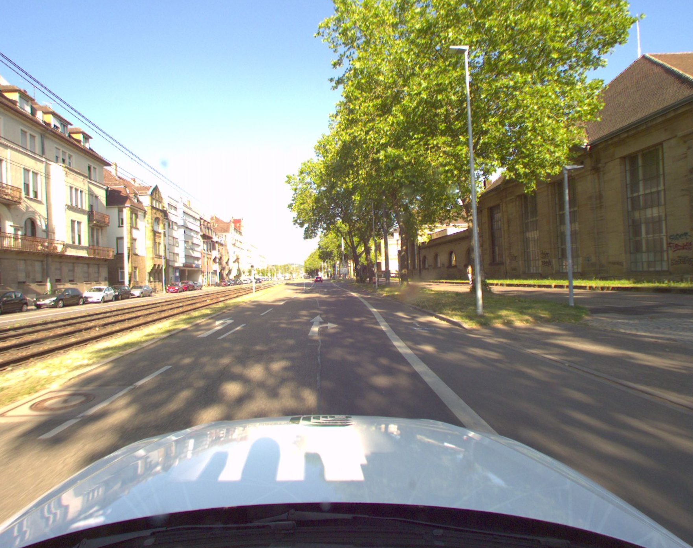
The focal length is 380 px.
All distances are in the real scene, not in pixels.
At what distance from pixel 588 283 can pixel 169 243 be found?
60634 mm

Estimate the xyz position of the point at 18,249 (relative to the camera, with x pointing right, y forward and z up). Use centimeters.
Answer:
(-2642, 2843, 193)

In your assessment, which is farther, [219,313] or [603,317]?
[219,313]

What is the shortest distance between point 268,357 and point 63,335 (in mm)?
9099

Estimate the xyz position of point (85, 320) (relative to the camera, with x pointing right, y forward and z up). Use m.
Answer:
(-12.23, 16.82, -2.15)

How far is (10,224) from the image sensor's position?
90.9ft

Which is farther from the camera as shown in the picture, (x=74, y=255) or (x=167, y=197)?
(x=167, y=197)

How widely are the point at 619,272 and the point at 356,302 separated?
48.4 ft

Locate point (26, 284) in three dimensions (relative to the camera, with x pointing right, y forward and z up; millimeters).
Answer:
(-26501, 29259, -889)

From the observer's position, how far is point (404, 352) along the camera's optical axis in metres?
8.12

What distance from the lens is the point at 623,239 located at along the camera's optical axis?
73.2 ft

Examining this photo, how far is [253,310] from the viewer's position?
726 inches

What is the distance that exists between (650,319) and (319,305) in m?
14.3

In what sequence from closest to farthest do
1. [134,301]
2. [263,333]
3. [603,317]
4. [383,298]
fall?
[263,333]
[603,317]
[383,298]
[134,301]

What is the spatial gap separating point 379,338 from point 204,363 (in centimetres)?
460

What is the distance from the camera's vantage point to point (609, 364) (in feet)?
22.4

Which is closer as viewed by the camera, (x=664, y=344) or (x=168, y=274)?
(x=664, y=344)

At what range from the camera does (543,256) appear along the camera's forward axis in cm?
2887

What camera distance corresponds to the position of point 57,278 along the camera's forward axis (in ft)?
110

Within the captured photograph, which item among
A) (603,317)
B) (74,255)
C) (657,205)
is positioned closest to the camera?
(603,317)

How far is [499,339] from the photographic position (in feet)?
32.4

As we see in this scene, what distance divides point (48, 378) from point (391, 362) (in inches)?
225

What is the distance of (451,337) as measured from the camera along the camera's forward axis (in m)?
10.3
